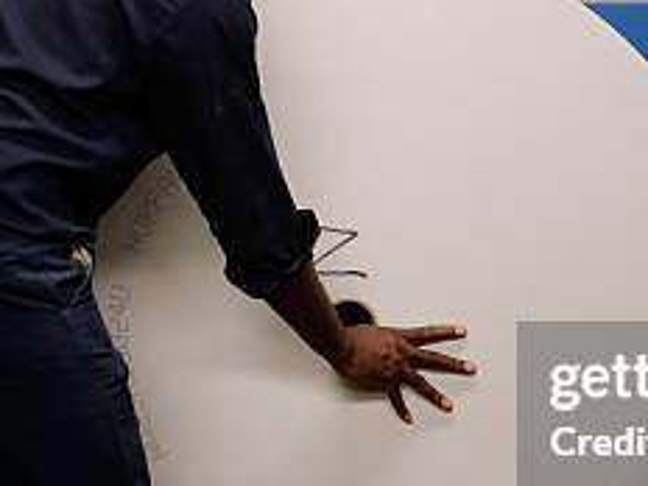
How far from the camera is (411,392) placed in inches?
85.0

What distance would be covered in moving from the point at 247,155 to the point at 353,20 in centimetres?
26

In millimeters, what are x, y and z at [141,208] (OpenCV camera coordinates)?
(-202, -39, 2172)

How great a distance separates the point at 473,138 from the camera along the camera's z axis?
2.15 meters

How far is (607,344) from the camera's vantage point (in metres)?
2.17

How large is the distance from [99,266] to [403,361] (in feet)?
1.17

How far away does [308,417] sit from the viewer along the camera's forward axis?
7.09 ft

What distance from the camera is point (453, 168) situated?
2153 mm

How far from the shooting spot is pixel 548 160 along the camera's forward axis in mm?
2151

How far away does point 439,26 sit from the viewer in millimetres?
2149

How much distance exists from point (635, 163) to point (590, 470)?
34cm

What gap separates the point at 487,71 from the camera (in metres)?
2.15

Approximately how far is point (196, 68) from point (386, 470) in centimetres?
51

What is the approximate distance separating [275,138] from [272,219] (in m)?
0.20

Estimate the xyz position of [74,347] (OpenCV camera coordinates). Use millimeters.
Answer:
(-252, 106, 1993)

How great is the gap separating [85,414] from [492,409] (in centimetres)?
46

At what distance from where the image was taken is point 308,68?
85.0 inches

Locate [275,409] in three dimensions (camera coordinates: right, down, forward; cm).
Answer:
(-5, 18, 217)
